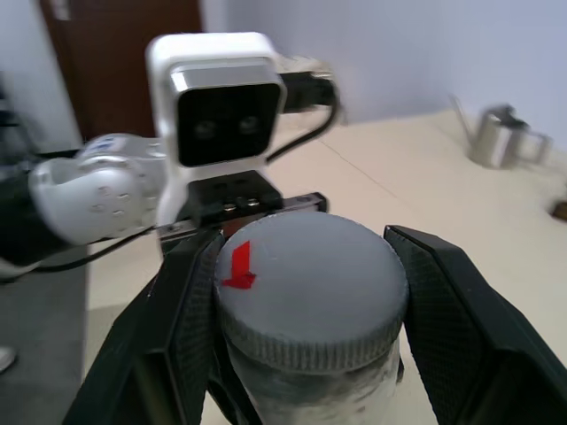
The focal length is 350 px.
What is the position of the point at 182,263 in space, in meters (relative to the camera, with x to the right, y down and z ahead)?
(-0.021, 0.011, 0.075)

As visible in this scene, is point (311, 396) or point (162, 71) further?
point (162, 71)

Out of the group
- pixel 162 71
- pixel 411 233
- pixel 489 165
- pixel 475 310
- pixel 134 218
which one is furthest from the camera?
pixel 489 165

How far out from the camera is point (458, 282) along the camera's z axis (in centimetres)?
6.6

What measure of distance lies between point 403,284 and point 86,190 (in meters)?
0.187

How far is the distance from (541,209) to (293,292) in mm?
511

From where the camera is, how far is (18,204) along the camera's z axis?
200mm

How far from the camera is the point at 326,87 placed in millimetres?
166

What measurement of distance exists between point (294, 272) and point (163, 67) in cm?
8.4

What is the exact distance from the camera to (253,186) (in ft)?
0.498

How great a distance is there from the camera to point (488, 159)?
558 millimetres

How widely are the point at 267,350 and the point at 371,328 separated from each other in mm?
21

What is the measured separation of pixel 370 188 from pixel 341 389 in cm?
45.2

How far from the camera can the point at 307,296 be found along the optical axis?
0.075 m

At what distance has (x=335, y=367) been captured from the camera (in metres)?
0.068

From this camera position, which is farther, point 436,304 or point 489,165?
point 489,165

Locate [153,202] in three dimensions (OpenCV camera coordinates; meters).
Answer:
(-0.078, -0.006, 0.217)

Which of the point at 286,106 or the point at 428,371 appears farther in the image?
the point at 286,106

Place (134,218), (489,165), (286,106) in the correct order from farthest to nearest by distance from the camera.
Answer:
(489,165) > (134,218) > (286,106)

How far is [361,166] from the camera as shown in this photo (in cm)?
56.1

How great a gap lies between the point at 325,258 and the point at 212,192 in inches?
2.97

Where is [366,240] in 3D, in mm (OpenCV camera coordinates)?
(22, 7, 90)

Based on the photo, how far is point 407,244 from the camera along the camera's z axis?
85mm
